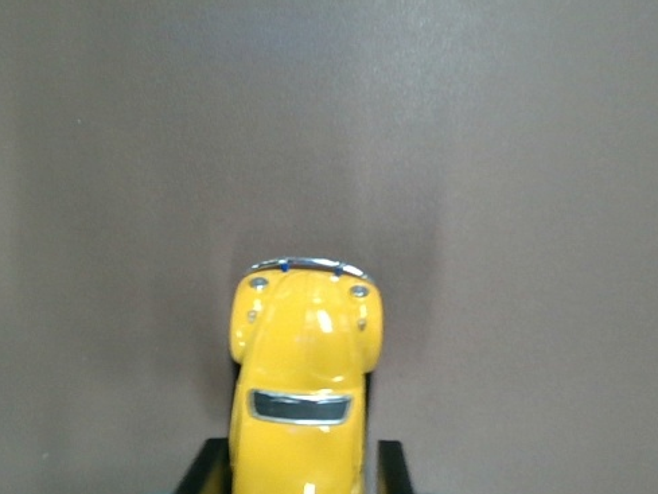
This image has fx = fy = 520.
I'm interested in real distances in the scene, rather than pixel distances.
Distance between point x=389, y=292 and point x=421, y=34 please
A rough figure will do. 87 millimeters.
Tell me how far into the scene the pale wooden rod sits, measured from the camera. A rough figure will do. I can't answer that: there isn't a pale wooden rod in the photo.
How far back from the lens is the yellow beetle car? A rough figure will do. 141 millimeters.
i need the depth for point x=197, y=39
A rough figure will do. 173 millimeters.
